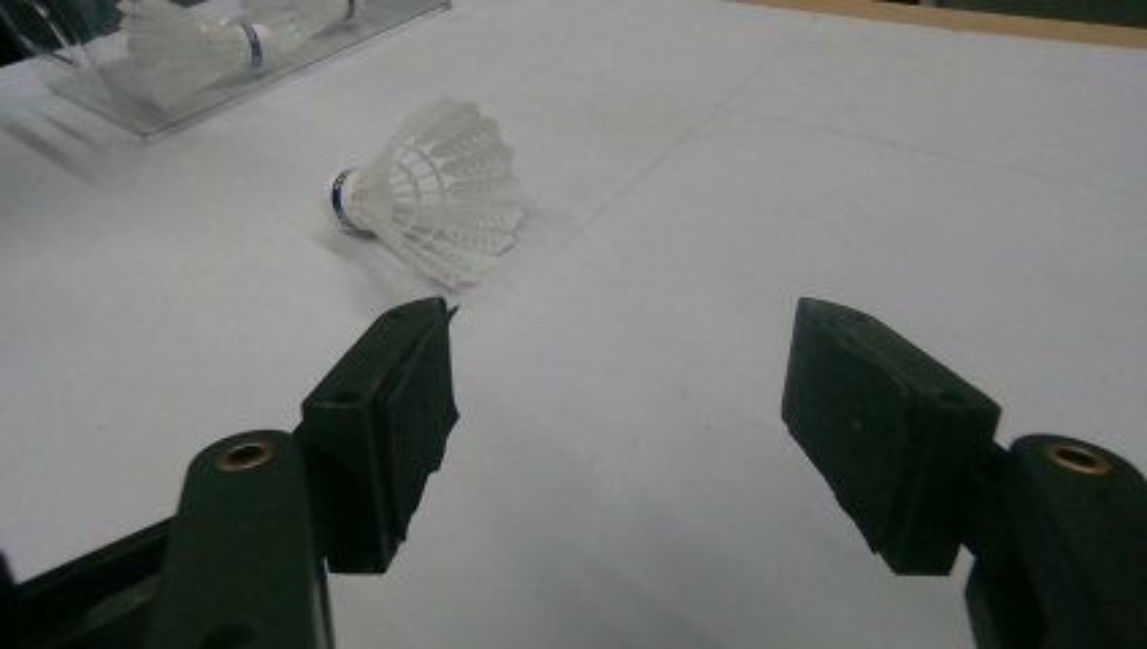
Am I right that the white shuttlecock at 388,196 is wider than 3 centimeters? yes
